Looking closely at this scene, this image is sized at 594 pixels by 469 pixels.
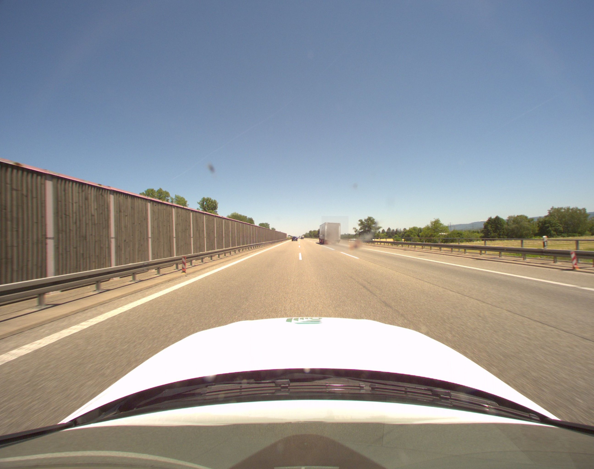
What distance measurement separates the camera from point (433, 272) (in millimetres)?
8825

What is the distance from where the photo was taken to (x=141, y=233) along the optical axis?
9661 millimetres

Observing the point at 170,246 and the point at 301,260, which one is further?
the point at 301,260

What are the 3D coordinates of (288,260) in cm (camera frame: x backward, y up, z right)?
(-1427, -172, -83)

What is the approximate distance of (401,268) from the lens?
9.93 meters

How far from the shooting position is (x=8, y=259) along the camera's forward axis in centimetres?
516

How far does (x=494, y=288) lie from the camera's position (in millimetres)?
6010

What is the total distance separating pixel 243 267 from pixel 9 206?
745 cm

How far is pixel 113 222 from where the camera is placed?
817 centimetres

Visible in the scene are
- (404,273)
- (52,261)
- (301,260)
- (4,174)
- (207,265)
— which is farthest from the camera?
(301,260)

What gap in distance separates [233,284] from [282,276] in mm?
1889

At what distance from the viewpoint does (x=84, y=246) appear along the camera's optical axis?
277 inches

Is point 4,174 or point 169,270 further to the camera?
point 169,270

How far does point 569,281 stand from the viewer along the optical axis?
6.83 m

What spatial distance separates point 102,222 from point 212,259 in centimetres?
696

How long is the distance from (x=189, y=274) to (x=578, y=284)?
42.1 ft

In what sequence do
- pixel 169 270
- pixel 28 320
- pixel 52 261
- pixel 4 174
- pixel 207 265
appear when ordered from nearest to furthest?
pixel 28 320
pixel 4 174
pixel 52 261
pixel 169 270
pixel 207 265

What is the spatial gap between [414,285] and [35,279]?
910cm

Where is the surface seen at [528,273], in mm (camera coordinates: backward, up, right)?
(-8244, -1482, 8428)

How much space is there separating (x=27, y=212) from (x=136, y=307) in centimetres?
393

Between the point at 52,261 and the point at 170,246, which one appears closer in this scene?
the point at 52,261

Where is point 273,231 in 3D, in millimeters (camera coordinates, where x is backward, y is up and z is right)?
(-60175, 418, -7380)

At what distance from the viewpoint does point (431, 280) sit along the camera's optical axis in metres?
7.15
